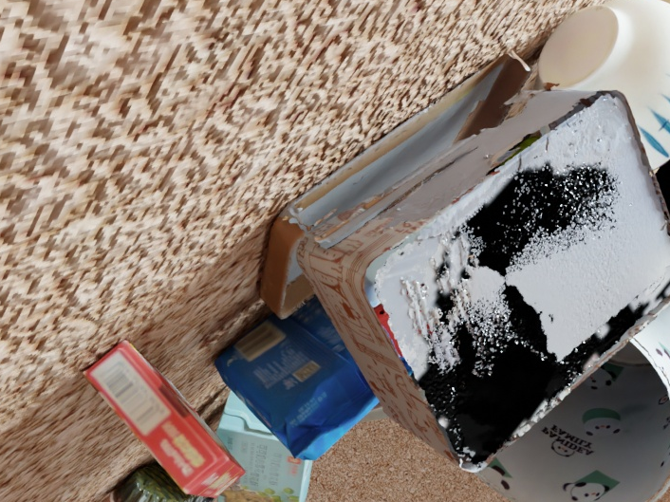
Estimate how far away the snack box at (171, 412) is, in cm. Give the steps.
Edge pixels: (106, 352), (224, 490)
Actual span ≈ 9.6 cm
Span in the image = √((224 - 106)² + (490 - 352)²) = 182 px
Focal length ≈ 870 px
Depth = focal length · actual span / span in the image = 870 · 9.6 / 182 = 45.9 cm
